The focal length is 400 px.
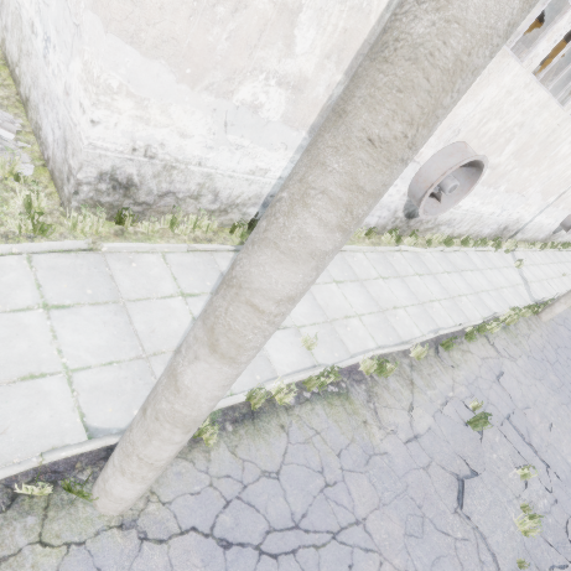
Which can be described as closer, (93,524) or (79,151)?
(93,524)

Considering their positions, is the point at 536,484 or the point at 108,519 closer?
the point at 108,519

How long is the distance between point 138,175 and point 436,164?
742 centimetres

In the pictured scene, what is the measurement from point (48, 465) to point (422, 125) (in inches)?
189

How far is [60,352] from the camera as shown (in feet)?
16.8

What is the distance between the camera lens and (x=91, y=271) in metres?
6.20

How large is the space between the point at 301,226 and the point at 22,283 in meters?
5.21

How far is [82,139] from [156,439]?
15.2ft

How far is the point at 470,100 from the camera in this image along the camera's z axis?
30.8ft

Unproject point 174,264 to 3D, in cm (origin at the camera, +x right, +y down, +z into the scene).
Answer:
(-196, -34, 718)

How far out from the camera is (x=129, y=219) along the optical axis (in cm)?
699

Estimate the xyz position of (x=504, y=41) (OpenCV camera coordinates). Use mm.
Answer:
(719, -790, 1330)

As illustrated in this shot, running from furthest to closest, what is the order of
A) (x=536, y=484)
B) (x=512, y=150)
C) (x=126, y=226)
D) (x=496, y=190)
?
(x=496, y=190), (x=512, y=150), (x=536, y=484), (x=126, y=226)

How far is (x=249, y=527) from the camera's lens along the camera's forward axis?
4.77 metres

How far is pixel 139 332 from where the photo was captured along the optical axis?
589 centimetres

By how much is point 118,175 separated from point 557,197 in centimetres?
2038

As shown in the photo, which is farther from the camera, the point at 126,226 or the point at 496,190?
the point at 496,190

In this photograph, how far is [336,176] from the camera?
1.60 meters

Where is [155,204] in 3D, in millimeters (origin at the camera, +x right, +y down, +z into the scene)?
(-2285, -1389, 7293)

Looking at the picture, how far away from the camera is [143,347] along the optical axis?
18.9 feet

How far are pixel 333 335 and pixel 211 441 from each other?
12.4 feet

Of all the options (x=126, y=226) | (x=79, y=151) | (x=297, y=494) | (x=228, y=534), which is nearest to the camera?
(x=228, y=534)

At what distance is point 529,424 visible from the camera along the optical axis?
9803mm
